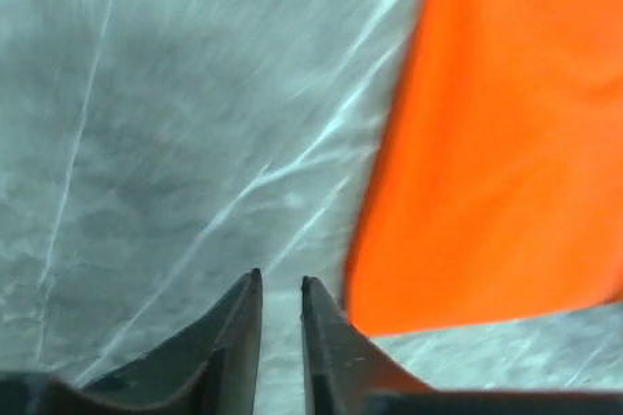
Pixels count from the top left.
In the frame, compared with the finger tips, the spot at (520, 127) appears higher.
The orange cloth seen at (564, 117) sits 0.146m from the gripper's fingertips.
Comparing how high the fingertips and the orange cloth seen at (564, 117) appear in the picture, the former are lower.
